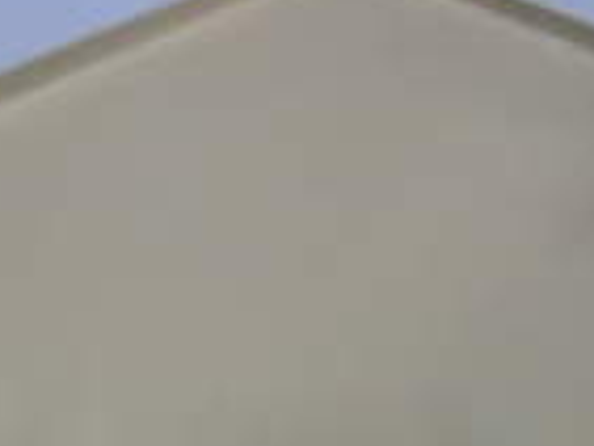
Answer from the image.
lens-to-surface at (444, 115) distance: 383 mm
lens-to-surface at (452, 380) distance: 271 mm
lens-to-surface at (440, 94) distance: 396 mm
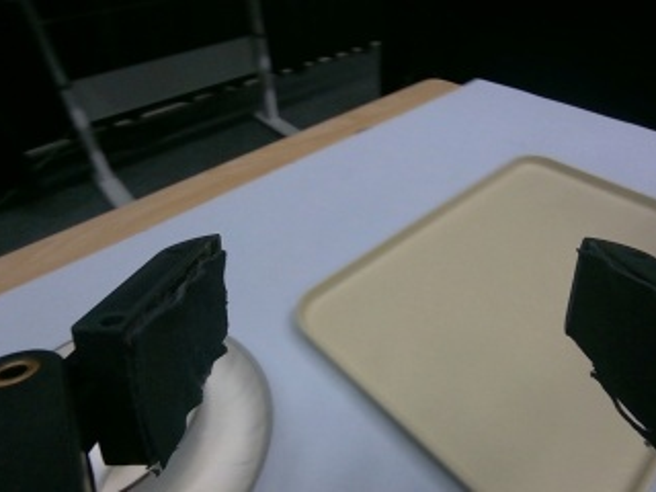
lens-to-surface at (107, 445) distance: 71 mm
lens-to-surface at (529, 288) distance: 381 mm
lens-to-surface at (216, 25) distance: 1871 mm
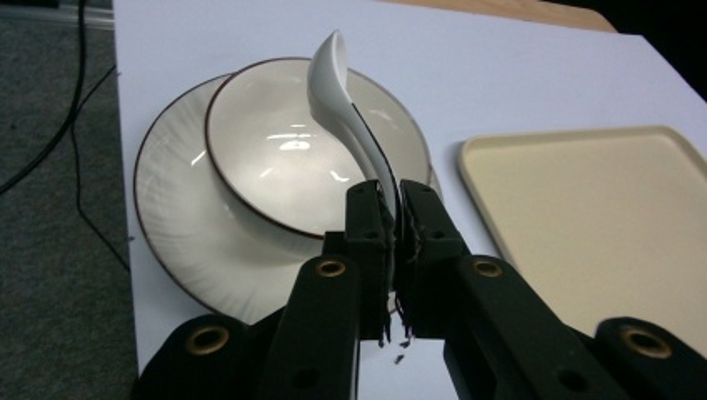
lens-to-surface at (541, 60) distance: 462 mm
lens-to-surface at (175, 209) distance: 199 mm
lens-to-surface at (519, 29) distance: 491 mm
